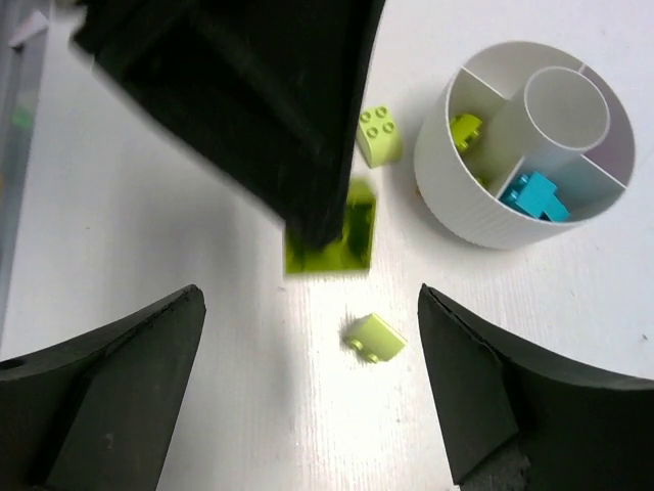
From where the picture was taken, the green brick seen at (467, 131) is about 0.299m away.
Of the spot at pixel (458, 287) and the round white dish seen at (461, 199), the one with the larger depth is the spot at pixel (458, 287).
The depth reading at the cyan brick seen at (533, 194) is 0.274m.
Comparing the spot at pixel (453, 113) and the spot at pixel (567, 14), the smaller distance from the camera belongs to the spot at pixel (453, 113).
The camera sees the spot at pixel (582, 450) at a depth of 0.058m.
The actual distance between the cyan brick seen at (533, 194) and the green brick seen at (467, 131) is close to 0.068m.
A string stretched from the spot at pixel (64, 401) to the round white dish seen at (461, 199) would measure 0.269m.
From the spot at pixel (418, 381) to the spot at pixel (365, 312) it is 0.069m.
